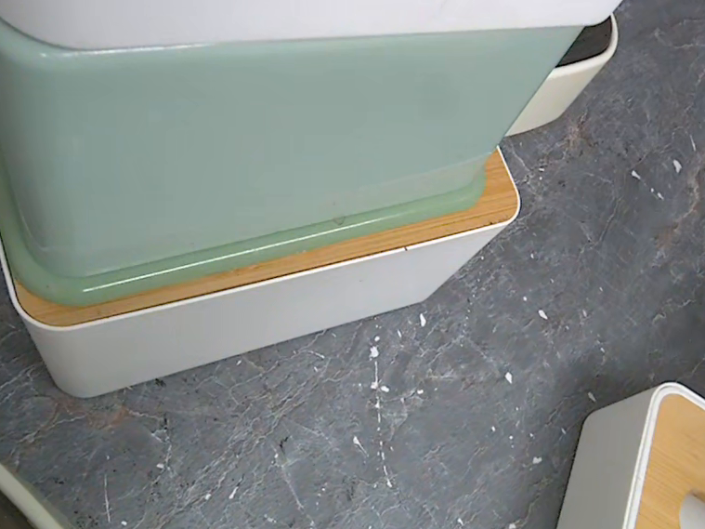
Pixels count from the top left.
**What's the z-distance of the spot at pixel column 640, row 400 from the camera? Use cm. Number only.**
32

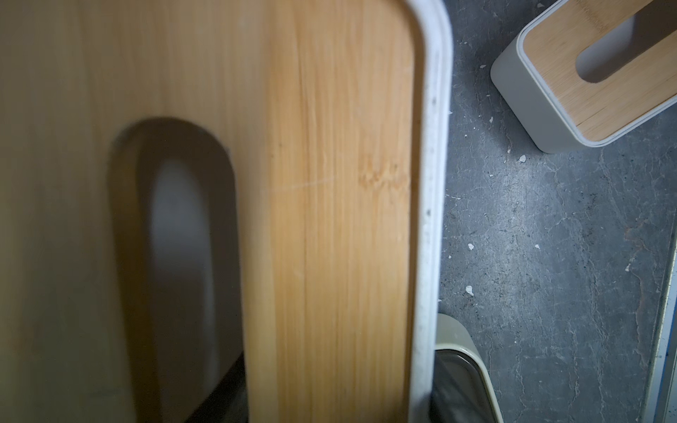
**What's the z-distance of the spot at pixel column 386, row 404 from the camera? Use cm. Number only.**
6

